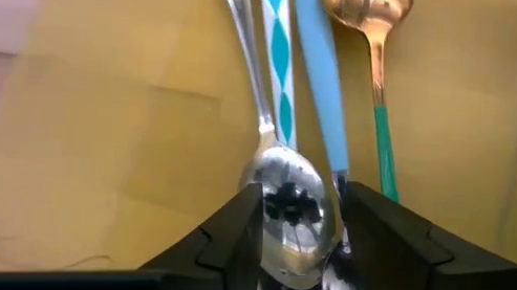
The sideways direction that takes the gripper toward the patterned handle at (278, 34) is left.
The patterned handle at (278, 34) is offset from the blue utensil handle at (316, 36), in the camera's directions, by 1.7 centimeters to the left, 0.1 centimeters up and 0.0 centimeters forward.
